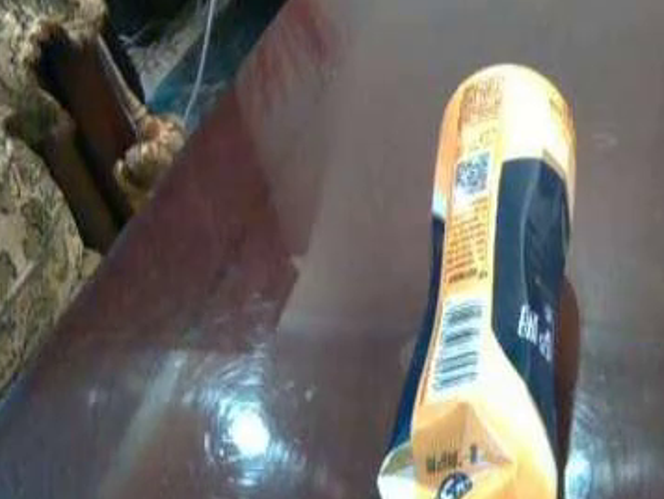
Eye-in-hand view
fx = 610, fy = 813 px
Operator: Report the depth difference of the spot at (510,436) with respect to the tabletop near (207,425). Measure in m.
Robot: -0.135
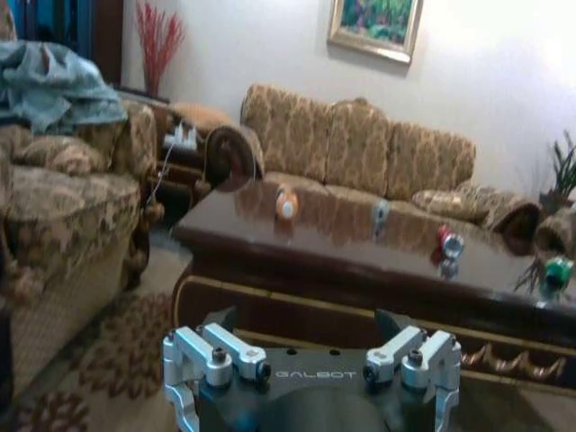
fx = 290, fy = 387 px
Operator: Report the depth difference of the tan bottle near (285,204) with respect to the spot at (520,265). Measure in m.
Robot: -0.157
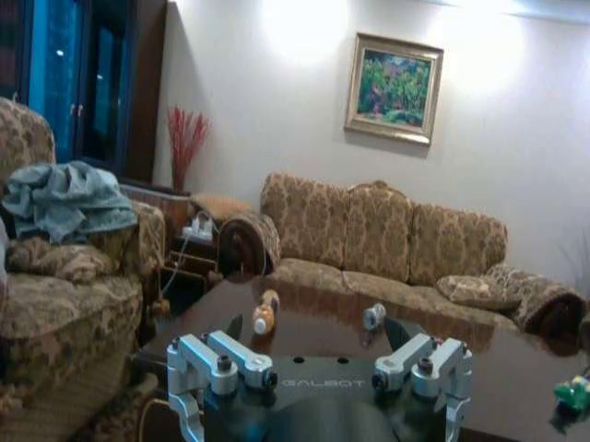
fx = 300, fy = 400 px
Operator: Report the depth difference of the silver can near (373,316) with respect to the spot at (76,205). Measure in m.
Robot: -0.172
